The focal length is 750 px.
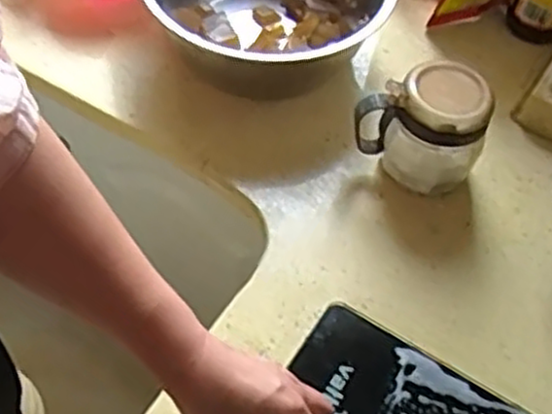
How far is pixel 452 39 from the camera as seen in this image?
0.803 m

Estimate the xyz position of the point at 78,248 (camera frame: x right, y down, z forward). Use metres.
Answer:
(-0.115, 0.024, 0.426)

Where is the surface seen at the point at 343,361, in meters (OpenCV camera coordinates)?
(0.051, 0.118, 0.577)

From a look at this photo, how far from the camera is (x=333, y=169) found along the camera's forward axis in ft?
2.290

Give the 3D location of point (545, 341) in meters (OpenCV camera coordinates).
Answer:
(0.213, 0.107, 0.607)

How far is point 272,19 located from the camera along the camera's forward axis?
2.610 feet

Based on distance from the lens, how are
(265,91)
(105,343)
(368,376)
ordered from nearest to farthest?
(368,376), (265,91), (105,343)

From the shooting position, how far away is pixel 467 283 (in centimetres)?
63.5

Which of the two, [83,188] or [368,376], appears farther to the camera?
[368,376]

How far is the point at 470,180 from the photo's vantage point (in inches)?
27.43

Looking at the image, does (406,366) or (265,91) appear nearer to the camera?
(406,366)

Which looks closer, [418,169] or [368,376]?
[368,376]

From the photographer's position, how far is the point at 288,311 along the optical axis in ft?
1.986

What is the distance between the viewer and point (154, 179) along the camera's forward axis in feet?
2.710

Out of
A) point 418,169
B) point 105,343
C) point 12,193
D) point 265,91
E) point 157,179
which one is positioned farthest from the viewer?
point 105,343

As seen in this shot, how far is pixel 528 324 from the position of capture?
61.4 cm

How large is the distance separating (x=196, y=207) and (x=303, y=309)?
25.9cm

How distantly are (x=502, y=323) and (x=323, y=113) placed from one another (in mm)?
256

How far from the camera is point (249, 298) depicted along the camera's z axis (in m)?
0.609

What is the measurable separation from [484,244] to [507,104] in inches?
7.00

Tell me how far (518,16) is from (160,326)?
539mm

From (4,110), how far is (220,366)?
206 mm

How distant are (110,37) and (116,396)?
2.442 feet
